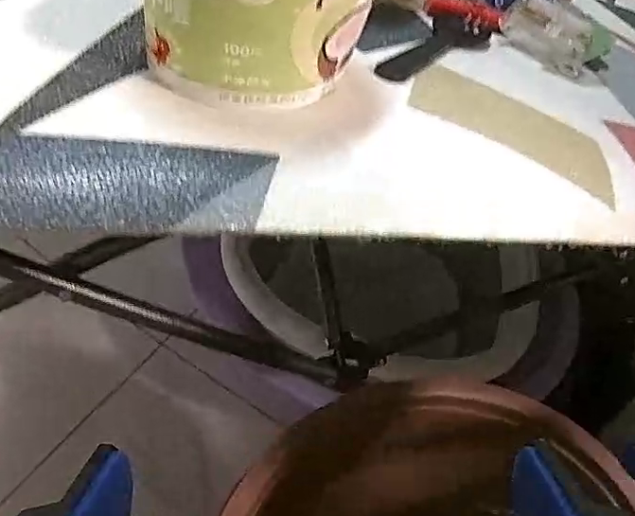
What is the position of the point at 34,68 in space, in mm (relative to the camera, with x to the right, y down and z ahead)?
(-95, -65, 173)

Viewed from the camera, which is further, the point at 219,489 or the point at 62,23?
the point at 219,489

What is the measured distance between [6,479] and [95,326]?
0.23 metres

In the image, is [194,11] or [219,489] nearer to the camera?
[194,11]

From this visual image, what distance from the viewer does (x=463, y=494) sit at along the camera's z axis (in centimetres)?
37.1

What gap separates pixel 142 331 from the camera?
699mm

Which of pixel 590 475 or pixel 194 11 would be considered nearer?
pixel 194 11

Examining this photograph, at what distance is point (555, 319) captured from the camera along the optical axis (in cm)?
59.1

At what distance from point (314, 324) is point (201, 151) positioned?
0.34 meters

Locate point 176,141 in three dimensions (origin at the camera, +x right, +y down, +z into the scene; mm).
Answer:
(-40, -33, 160)

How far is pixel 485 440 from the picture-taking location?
12.88 inches

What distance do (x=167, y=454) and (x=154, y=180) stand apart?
0.51 meters

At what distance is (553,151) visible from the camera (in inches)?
8.10

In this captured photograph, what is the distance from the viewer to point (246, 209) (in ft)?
0.51

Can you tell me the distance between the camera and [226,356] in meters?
0.70

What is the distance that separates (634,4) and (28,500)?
2.708 ft

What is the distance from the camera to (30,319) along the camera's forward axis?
671mm
